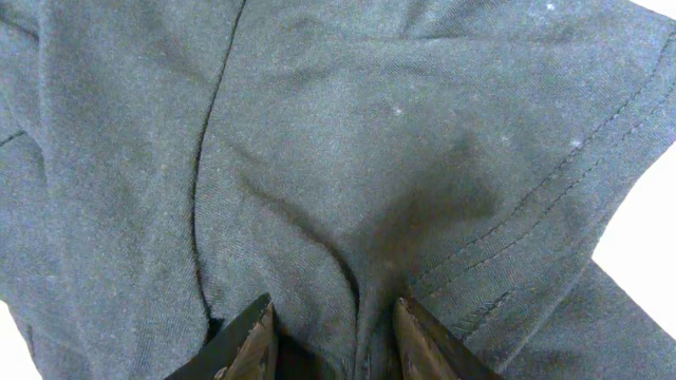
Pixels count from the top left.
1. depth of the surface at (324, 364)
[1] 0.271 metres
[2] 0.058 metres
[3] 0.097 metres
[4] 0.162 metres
[3] 0.097 metres
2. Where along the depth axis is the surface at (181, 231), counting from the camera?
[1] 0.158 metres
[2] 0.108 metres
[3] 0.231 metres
[2] 0.108 metres
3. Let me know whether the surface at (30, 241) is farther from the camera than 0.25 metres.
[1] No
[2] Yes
[1] No
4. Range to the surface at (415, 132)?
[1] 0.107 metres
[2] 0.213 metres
[1] 0.107 metres
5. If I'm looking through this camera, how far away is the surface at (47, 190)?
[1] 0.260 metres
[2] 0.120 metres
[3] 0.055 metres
[2] 0.120 metres
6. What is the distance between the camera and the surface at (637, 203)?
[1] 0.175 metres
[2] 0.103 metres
[2] 0.103 metres
